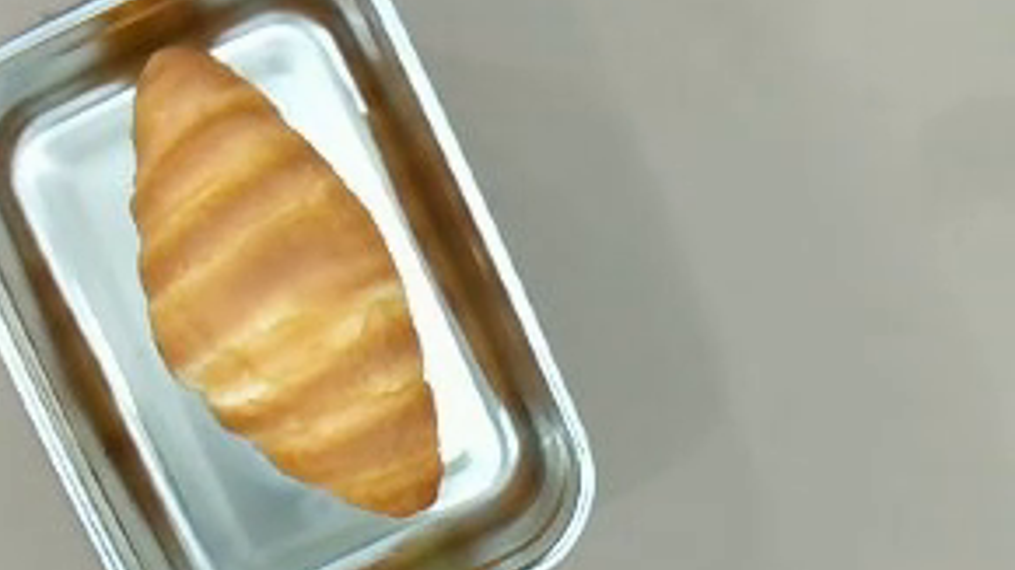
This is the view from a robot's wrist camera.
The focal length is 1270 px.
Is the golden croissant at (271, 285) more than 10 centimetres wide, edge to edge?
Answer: no
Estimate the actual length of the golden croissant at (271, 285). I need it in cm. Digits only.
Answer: 12.4
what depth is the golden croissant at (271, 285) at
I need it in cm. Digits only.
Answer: 32.8
